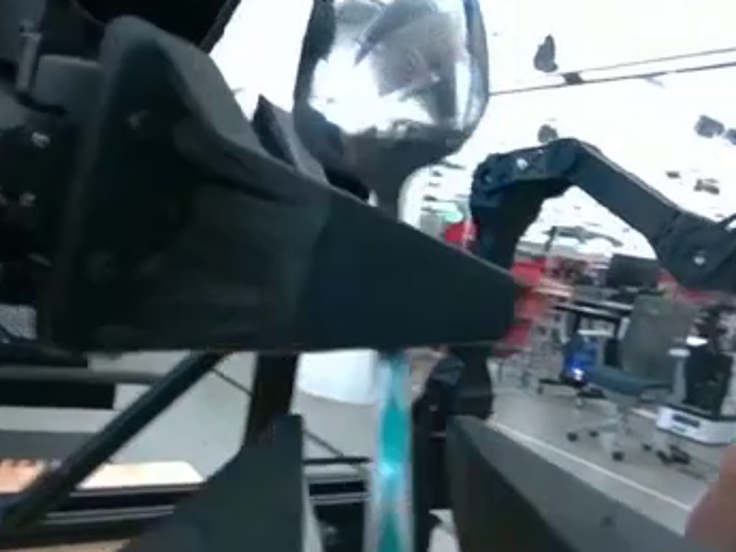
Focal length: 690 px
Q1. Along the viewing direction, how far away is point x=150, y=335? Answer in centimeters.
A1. Around 12.2 centimeters.

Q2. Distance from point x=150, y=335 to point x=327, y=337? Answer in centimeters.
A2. Around 3.2 centimeters.

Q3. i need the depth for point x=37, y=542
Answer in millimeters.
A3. Around 545 millimeters.

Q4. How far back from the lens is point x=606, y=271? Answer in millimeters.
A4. Around 4532 millimeters.

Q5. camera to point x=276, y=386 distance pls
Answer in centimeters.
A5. Around 67.9 centimeters.

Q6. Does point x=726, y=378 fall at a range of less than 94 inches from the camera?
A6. No.

